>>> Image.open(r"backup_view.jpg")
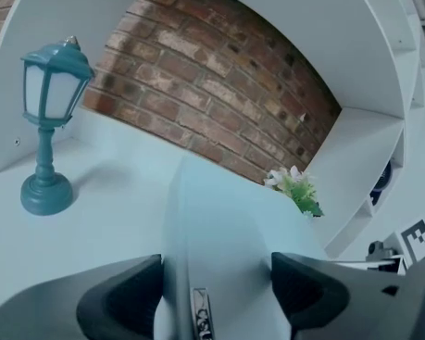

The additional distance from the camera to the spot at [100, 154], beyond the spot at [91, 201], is 100 millimeters.
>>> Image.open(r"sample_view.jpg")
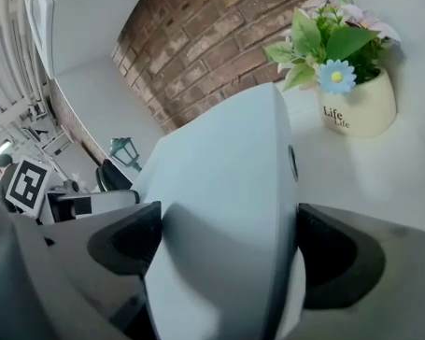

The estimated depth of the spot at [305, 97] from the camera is 237 millimeters.
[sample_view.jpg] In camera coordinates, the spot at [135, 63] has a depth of 466 millimeters.
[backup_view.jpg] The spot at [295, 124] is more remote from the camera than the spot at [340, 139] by 116 millimeters.
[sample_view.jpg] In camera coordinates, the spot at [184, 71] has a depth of 413 millimeters.
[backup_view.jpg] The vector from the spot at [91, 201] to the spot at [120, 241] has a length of 86 millimeters.
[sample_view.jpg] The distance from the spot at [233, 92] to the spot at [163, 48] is 299 millimeters.
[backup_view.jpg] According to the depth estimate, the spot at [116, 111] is 358 millimeters from the camera.
